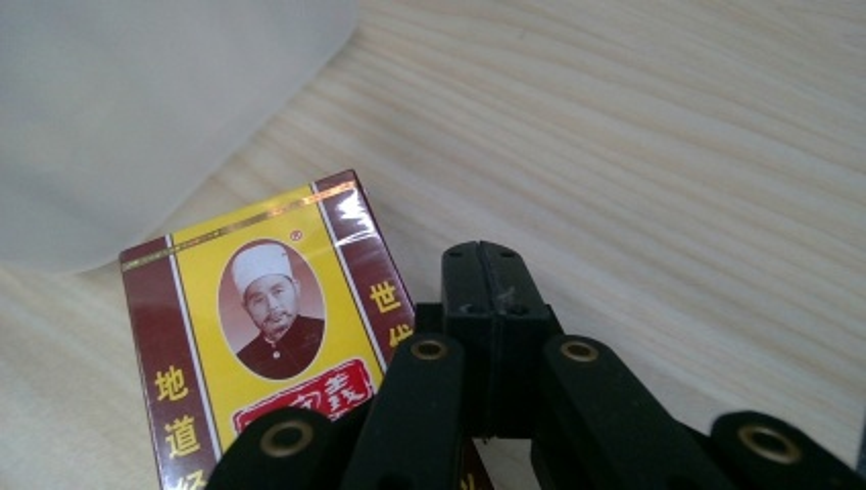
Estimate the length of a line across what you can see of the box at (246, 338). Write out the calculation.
Physical size ~ 6.7 cm
Edge pixels: (141, 376), (400, 283)
Size in the image = sqrt((400 - 141)**2 + (376 - 283)**2) = 275 px
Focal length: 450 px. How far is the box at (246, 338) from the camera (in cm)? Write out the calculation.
Depth = focal length * physical size / size in the image = 450 * 6.7 / 275 = 11.0 cm
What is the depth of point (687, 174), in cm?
14.5
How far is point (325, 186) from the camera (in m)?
0.12
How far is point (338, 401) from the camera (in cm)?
9.3
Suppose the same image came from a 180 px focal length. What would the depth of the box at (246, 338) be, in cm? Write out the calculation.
Depth = focal length * physical size / size in the image = 180 * 6.7 / 275 = 4.4 cm
